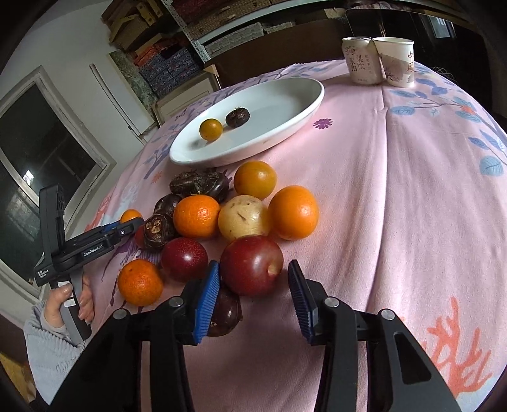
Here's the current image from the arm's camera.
the orange fruit at column 293, row 209 physical width: 3 centimeters
the red fruit at column 252, row 260 span across: 4 centimeters
lens-to-white plate at column 280, row 106 distance: 28 centimeters
